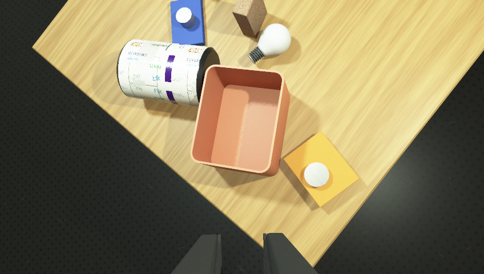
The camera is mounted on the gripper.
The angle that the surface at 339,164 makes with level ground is 0°.
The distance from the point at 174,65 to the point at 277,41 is 4.9 inches.
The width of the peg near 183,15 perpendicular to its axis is 0.8 inches.
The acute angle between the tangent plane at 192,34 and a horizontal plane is 0°.
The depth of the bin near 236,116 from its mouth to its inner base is 2.8 inches.
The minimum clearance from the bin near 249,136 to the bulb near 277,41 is 0.9 inches.
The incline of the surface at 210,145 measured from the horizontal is 90°.
